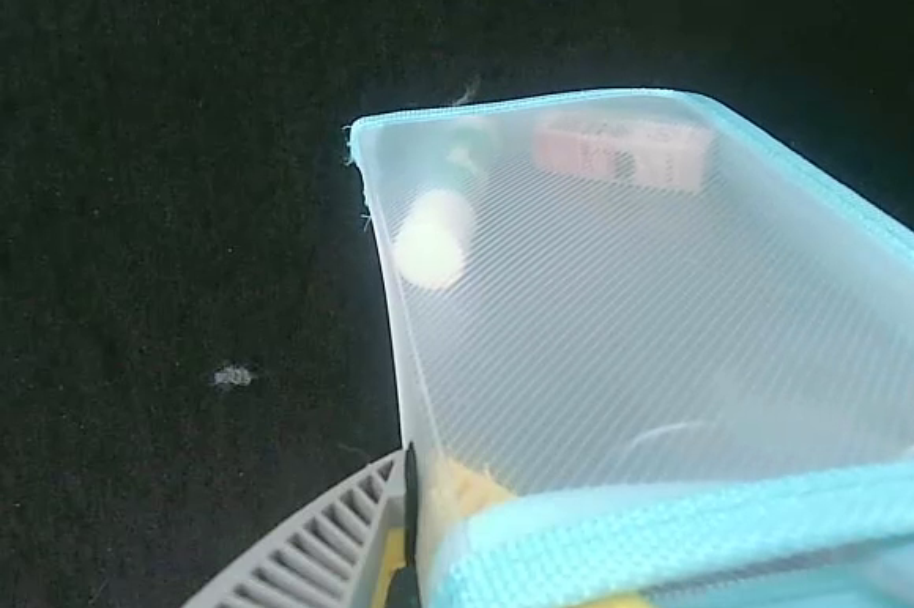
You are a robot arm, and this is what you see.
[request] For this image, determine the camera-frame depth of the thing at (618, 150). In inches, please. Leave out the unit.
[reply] 10.2
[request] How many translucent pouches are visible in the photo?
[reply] There is one translucent pouch visible.
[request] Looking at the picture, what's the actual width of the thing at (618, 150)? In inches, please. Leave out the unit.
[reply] 0.8
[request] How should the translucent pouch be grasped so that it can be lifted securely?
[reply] Grip its blue edge firmly.
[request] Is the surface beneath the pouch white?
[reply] No, it is dark.
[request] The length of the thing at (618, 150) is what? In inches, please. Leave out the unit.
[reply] 2.4
